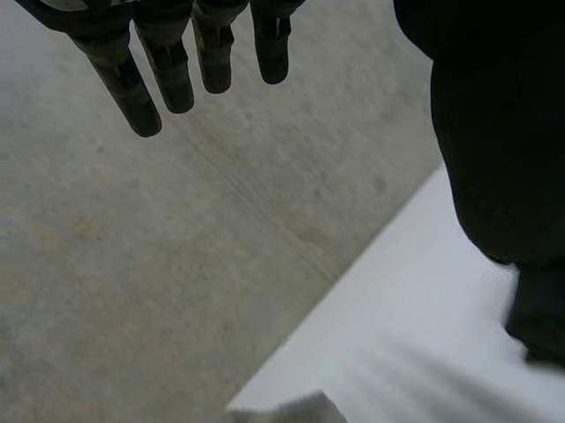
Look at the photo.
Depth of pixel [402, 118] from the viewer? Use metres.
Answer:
0.743 metres
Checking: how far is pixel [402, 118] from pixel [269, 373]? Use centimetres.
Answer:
57.6 centimetres
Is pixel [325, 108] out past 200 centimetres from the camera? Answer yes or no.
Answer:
no
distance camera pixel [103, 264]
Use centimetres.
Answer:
60.7 centimetres
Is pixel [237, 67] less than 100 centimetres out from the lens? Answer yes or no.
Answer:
yes
